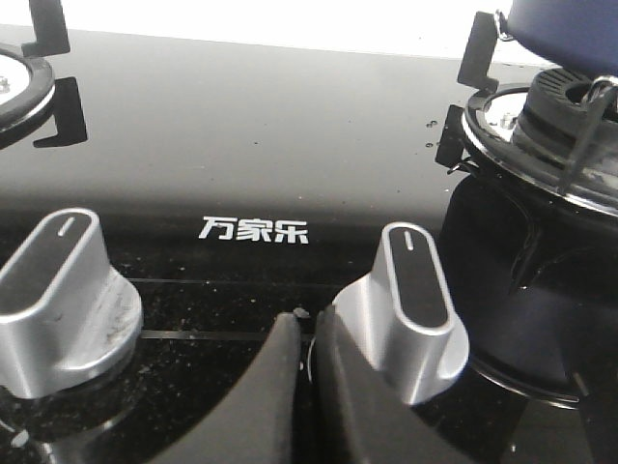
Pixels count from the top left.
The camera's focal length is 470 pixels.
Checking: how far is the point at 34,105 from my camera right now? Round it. Approximately 28cm
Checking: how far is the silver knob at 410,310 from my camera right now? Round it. Approximately 12cm
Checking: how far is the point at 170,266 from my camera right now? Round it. Approximately 19cm
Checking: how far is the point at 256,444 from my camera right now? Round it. Approximately 6cm
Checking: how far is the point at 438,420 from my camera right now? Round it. Approximately 10cm
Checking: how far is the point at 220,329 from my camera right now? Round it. Approximately 16cm
